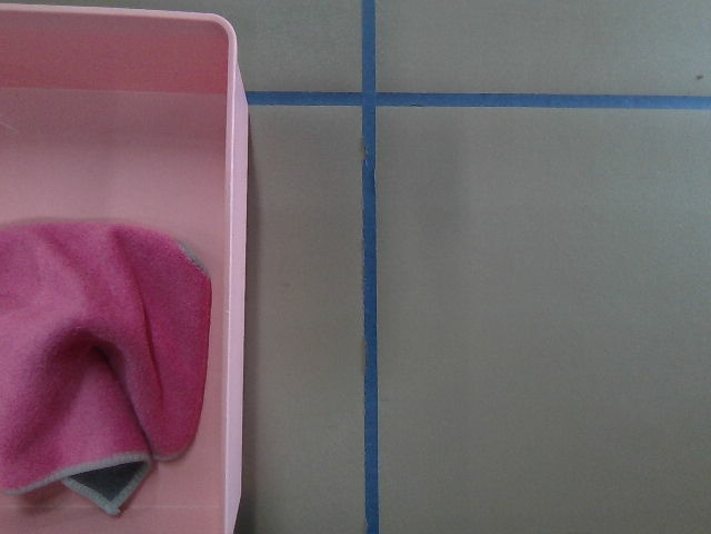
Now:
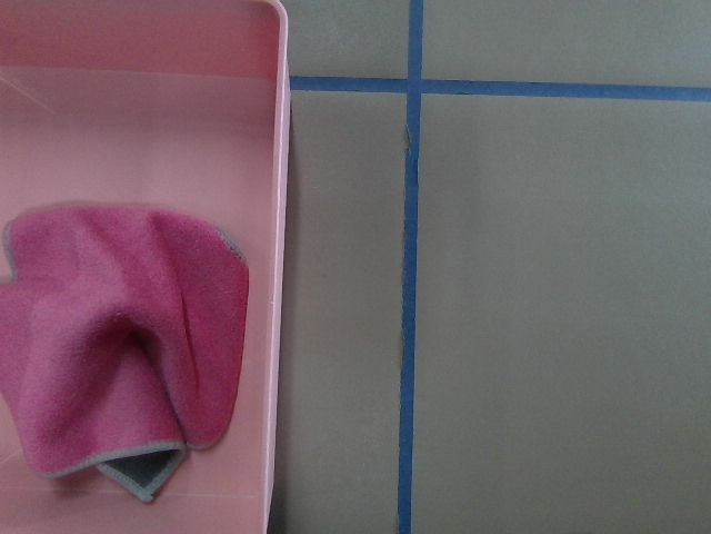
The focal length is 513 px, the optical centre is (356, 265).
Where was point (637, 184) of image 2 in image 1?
[585, 188]
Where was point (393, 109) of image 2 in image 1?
[349, 122]
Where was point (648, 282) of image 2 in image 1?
[599, 282]
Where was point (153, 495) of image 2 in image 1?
[120, 508]
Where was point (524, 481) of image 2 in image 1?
[488, 480]
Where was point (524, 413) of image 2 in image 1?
[485, 413]
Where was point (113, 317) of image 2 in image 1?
[74, 331]
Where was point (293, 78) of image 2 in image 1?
[250, 93]
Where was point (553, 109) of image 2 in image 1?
[503, 119]
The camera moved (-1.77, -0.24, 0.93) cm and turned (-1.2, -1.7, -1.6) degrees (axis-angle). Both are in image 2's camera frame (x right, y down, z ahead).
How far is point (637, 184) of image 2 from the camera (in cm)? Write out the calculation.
Same point in image 1: (585, 188)
Lens distortion: small
With the camera's turn undone = (585, 188) rotated by (1.2, 1.7, 1.6) degrees = (607, 183)
Disparity in x = 607 - 637 = -30 px
Pixels from centre = 607 - 356 = 251 px
Depth = (focal length · move right - pixels from centre · move ahead) / disparity = (513 · (-1.77) - 251 · 0.93) / (-30) = (-908.01 - 233.43) / (-30) = -1141.44 / (-30) = 38.0 cm
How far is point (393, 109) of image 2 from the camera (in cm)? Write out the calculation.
Same point in image 1: (349, 122)
Lens distortion: small
With the camera's turn undone = (349, 122) rotated by (1.2, 1.7, 1.6) degrees = (368, 110)
Disparity in x = 368 - 393 = -25 px
Pixels from centre = 368 - 356 = 12 px
Depth = (focal length · move right - pixels from centre · move ahead) / disparity = (513 · (-1.77) - 12 · 0.93) / (-25) = (-908.01 - 11.16) / (-25) = -919.17 / (-25) = 36.8 cm
